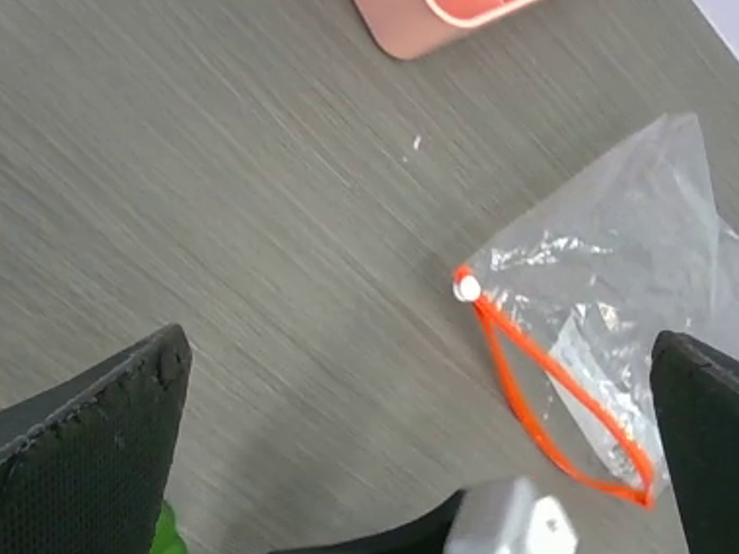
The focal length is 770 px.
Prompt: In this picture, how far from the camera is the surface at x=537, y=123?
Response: Around 60.4 cm

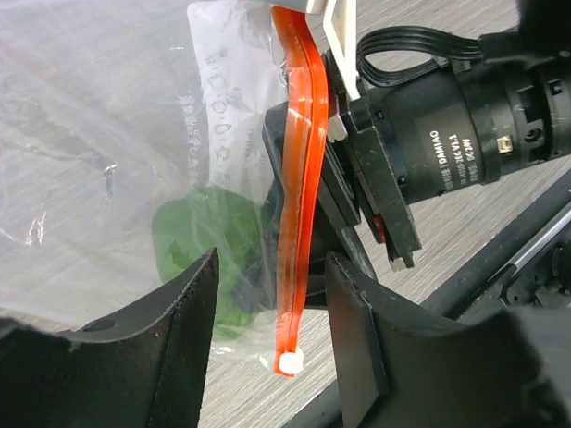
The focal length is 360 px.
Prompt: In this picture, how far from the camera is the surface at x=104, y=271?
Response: Around 30.4 cm

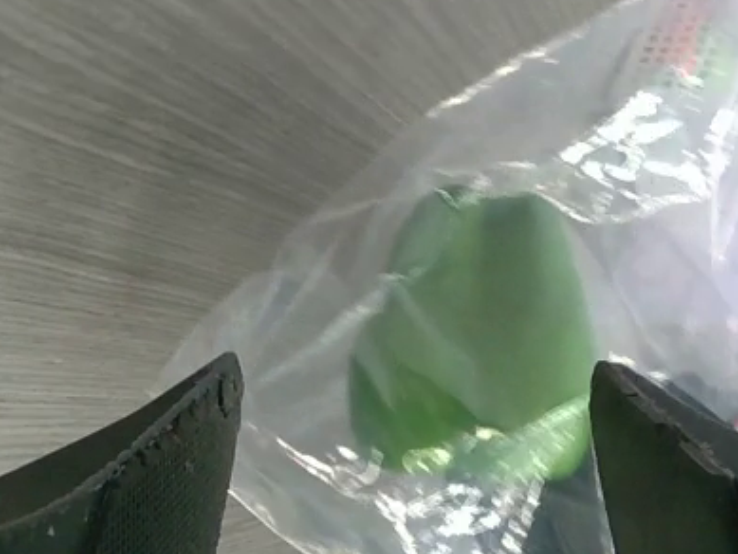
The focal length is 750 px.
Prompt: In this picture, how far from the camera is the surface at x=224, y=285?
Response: Around 29.3 cm

